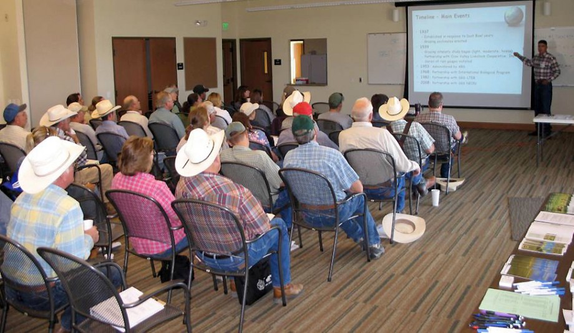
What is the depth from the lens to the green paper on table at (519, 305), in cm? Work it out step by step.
Opposite edges: (483, 297), (560, 309)
Physical span across the view ≈ 33.0 cm
Span in pixels = √((560 - 483)² + (309 - 297)²) = 78 px
Focal length ≈ 620 px
Depth = focal length × physical span / span in pixels = 620 × 33.0 / 78 = 262.3 cm
